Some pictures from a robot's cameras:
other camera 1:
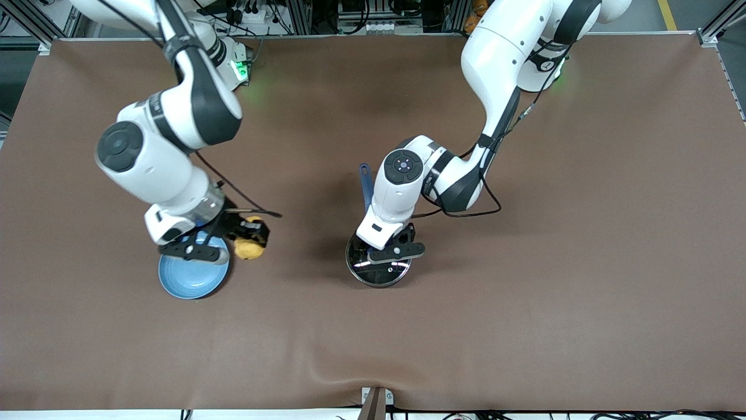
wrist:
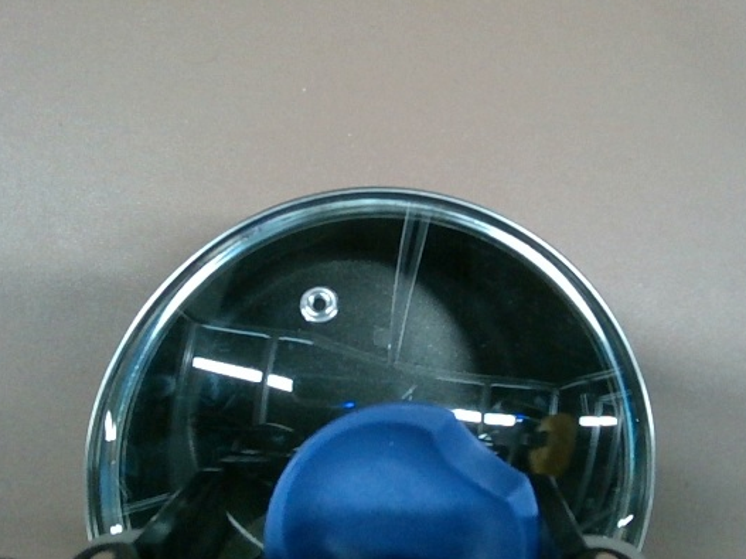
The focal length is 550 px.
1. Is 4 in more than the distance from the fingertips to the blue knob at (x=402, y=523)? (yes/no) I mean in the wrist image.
yes
